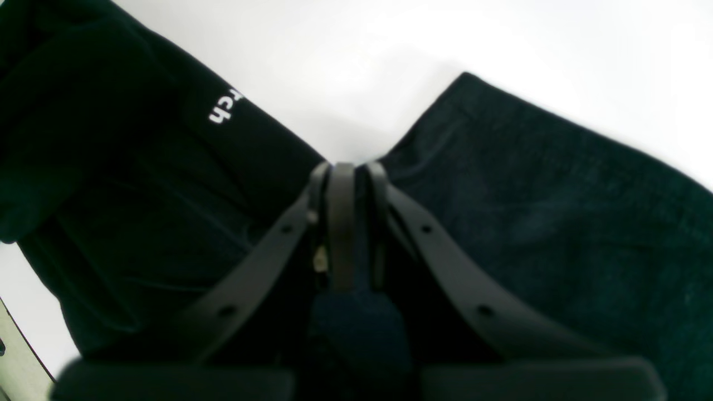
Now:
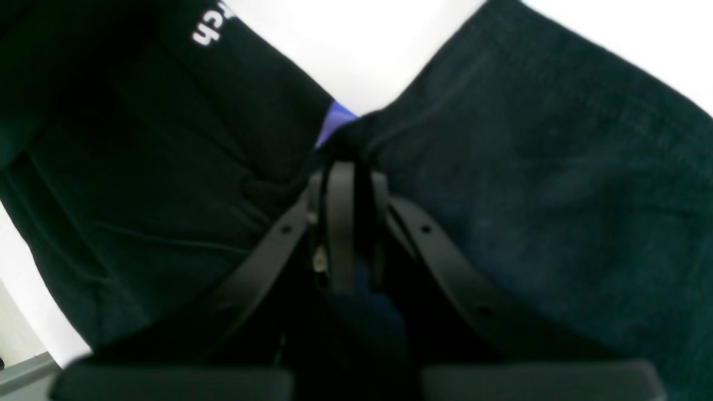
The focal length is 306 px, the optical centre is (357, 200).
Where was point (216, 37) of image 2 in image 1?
[228, 116]
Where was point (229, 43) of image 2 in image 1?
[238, 117]
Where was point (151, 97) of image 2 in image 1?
[172, 166]
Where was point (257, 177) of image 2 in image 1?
[263, 232]
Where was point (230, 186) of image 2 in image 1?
[240, 240]
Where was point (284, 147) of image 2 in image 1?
[286, 204]
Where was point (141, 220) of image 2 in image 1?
[162, 273]
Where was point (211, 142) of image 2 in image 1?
[223, 203]
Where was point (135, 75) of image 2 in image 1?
[158, 148]
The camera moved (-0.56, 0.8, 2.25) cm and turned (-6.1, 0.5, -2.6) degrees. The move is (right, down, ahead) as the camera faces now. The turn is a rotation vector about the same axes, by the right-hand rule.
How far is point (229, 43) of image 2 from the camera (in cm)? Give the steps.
Match in image 1: (238, 117)
Lens distortion: small
Without the rotation = (238, 117) rotated by (6.1, -0.5, 2.6) degrees = (235, 75)
Shift in y = 75 - 43 = 32 px
Pixels from centre = 75 - 200 = -125 px
Depth = (focal length * move down - pixels from centre * move ahead) / shift = (306 * 0.8 - (-125) * 2.25) / 32 = (244.8 - (-281.25)) / 32 = 526.05 / 32 = 16.4 cm
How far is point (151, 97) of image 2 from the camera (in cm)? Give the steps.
Match in image 1: (172, 166)
Lens distortion: small
Without the rotation = (172, 166) rotated by (6.1, -0.5, 2.6) degrees = (167, 124)
Shift in y = 124 - 97 = 27 px
Pixels from centre = 124 - 200 = -76 px
Depth = (focal length * move down - pixels from centre * move ahead) / shift = (306 * 0.8 - (-76) * 2.25) / 27 = (244.8 - (-171)) / 27 = 415.8 / 27 = 15.4 cm
